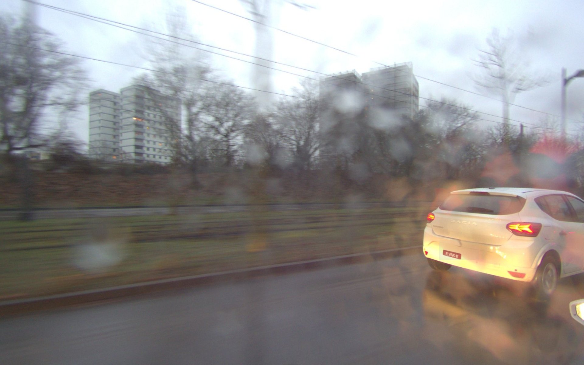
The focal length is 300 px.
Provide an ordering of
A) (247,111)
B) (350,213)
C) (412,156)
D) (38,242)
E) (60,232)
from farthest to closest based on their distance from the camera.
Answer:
(412,156), (350,213), (60,232), (38,242), (247,111)

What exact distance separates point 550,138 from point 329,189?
26.6 meters

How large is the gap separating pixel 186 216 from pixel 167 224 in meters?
2.90

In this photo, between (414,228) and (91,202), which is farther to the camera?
(91,202)

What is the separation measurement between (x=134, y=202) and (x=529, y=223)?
2172 cm

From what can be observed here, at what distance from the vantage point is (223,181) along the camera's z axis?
28.6 meters

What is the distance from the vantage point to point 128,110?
23767 millimetres

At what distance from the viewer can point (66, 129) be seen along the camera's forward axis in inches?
957

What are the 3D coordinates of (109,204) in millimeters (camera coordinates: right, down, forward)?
(-11992, 1212, 19459)

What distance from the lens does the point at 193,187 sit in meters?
25.7

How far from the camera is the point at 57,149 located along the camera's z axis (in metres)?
23.8

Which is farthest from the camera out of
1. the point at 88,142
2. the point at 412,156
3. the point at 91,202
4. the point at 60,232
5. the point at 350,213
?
the point at 412,156

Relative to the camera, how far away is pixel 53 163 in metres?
23.1

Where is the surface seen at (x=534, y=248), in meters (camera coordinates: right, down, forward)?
(3.15, 0.80, 3.92)

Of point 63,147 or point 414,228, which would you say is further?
point 63,147

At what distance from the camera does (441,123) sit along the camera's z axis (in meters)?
24.7

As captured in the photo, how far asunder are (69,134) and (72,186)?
6010mm

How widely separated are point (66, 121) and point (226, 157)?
48.9 ft

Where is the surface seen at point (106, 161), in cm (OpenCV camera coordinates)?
(-1656, -198, 2646)

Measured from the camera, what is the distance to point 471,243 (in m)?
3.88

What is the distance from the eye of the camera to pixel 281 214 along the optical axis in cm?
1296

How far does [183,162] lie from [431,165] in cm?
2292

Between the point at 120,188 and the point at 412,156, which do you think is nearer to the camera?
the point at 120,188
